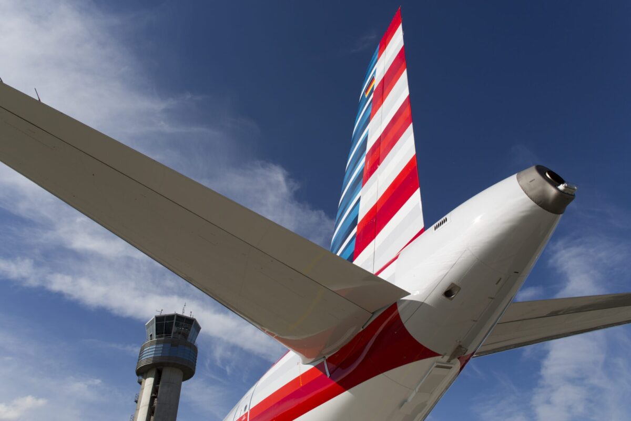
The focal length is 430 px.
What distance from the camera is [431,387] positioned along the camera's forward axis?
3.85 m

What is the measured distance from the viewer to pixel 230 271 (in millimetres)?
3434

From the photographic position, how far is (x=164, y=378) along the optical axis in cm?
5544

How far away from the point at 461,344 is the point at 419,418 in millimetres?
855

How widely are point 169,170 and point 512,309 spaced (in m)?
3.84

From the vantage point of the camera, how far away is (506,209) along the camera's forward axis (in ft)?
11.7

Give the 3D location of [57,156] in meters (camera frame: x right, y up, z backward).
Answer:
(-1.75, 0.37, -2.93)

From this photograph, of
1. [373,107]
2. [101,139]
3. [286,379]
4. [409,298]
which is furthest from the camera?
[373,107]

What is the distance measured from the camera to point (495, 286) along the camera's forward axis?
3637 millimetres

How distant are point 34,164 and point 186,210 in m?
1.06

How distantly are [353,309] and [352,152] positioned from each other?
18.2 feet

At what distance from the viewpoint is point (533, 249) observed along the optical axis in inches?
140

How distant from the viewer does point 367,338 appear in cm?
396

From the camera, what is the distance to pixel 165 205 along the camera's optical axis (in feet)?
10.3

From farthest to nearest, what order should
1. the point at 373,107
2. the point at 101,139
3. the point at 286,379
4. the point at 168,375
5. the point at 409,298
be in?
the point at 168,375 > the point at 373,107 > the point at 286,379 > the point at 409,298 > the point at 101,139

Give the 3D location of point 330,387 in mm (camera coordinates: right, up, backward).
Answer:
(143, -1686, -4129)

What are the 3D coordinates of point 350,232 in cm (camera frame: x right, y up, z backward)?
(59, -37, -725)

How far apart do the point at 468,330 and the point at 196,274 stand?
2347 millimetres

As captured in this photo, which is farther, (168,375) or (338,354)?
(168,375)

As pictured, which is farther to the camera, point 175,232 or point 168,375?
point 168,375

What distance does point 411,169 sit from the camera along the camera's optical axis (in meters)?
6.12

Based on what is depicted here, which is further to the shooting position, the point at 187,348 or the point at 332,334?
the point at 187,348

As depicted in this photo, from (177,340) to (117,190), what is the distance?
199 feet
